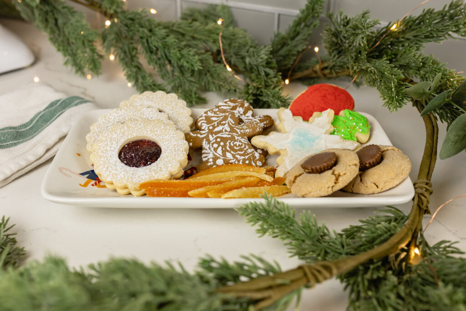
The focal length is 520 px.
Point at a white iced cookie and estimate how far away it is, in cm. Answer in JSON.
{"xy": [301, 139], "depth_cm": 51.0}
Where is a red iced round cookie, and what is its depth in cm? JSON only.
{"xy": [321, 100], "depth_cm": 54.6}
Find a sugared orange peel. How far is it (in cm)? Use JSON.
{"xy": [231, 176], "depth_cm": 47.8}
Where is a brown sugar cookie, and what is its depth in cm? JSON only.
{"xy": [229, 135], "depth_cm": 52.5}
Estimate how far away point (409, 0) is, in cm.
60.6
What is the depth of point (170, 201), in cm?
43.6
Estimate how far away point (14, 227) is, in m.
0.457
